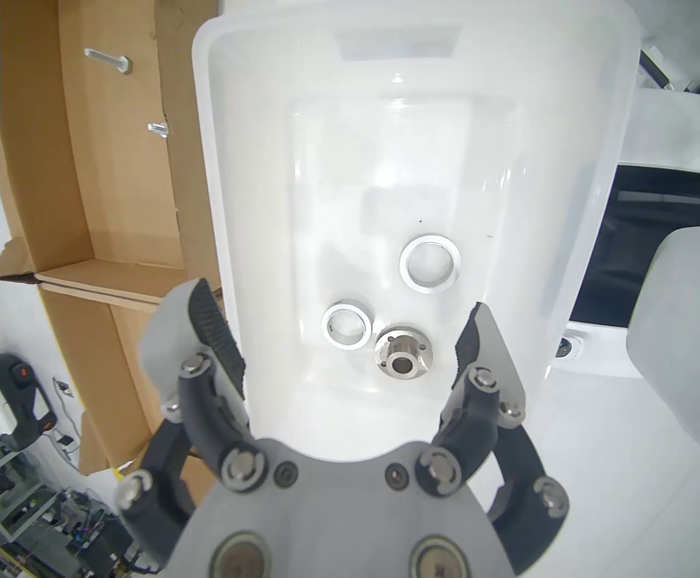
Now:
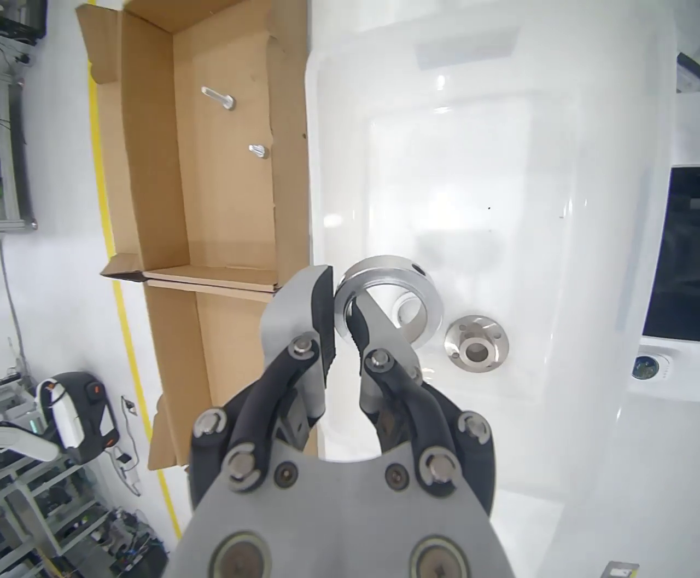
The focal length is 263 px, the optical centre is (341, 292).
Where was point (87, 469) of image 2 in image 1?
[27, 453]
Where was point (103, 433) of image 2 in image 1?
[38, 417]
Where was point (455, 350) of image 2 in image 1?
[383, 360]
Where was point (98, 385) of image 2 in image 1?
[24, 367]
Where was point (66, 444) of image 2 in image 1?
[1, 432]
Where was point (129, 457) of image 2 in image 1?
[71, 439]
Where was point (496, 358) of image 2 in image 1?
[420, 368]
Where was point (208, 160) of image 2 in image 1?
[102, 134]
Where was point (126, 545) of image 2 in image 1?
[81, 523]
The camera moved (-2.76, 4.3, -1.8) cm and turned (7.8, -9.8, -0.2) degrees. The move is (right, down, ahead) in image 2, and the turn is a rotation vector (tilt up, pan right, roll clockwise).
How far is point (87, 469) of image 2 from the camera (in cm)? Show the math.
Match in image 1: (27, 453)
Lens distortion: too large to triangulate
Depth: about 264.6 cm
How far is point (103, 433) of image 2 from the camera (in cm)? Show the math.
Match in image 1: (38, 417)
Lens distortion: too large to triangulate
Depth: about 196.4 cm
